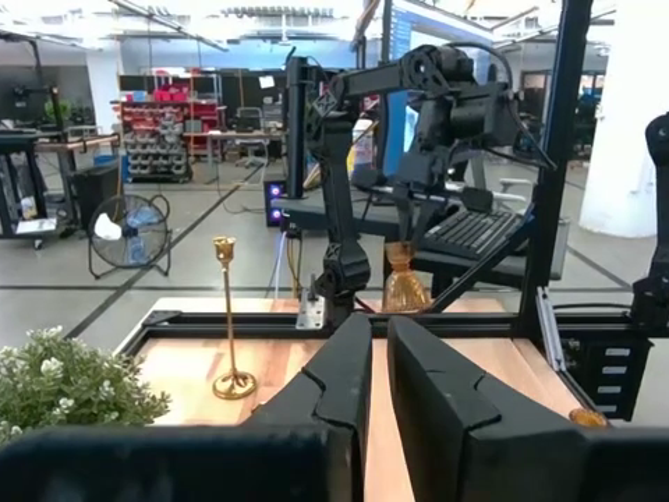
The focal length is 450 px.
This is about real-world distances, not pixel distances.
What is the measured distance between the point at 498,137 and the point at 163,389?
52.4 cm

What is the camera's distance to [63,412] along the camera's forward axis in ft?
1.138

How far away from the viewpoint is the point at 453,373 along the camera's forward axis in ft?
0.244

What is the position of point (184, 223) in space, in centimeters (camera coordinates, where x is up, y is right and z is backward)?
(20.5, -113.1, -341.9)

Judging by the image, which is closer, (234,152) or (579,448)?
(579,448)

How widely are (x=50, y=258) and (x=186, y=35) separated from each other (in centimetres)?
241.8

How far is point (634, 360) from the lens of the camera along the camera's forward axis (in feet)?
2.373

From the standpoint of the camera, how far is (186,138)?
13.939 feet

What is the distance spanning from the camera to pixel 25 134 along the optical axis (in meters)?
2.962

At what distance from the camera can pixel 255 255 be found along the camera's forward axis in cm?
293.6

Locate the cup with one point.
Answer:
(407, 290)

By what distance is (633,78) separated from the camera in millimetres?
3080

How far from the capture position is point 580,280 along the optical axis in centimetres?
262.6

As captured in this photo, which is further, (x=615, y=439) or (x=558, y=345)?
(x=558, y=345)

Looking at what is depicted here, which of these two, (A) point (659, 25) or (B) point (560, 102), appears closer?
(B) point (560, 102)

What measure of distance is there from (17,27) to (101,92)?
0.842 metres

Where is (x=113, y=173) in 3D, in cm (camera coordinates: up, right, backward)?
(58.3, -166.4, -340.4)

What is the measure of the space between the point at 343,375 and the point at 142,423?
1.289ft
